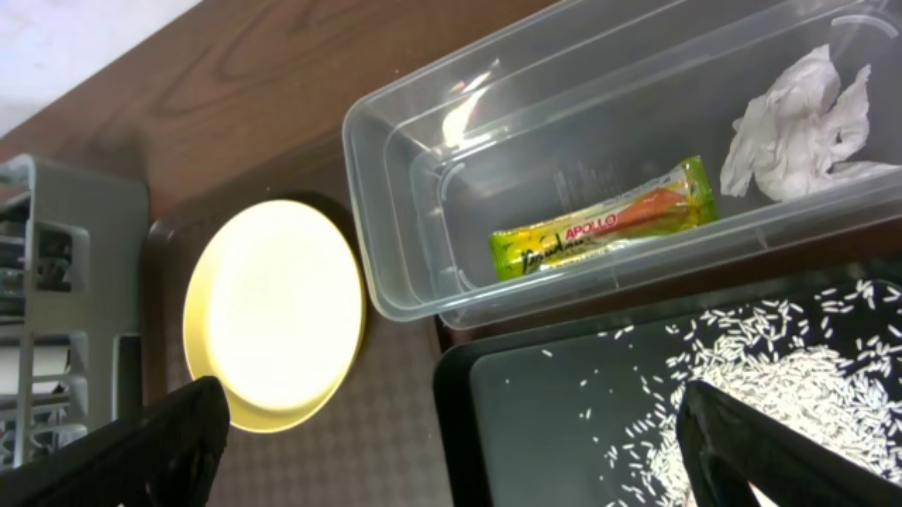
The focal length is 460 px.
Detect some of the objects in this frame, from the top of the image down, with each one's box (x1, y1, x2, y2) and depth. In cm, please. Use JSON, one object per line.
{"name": "clear plastic container", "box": [344, 0, 902, 328], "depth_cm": 31.5}
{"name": "crumpled white tissue", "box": [720, 45, 902, 201], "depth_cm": 24.5}
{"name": "brown placemat", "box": [142, 137, 451, 507], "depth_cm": 33.5}
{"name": "yellow snack wrapper", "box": [489, 156, 716, 280], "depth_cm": 26.4}
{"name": "yellow bowl", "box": [183, 200, 365, 432], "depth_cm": 39.2}
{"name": "black tray", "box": [434, 258, 902, 507], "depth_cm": 29.6}

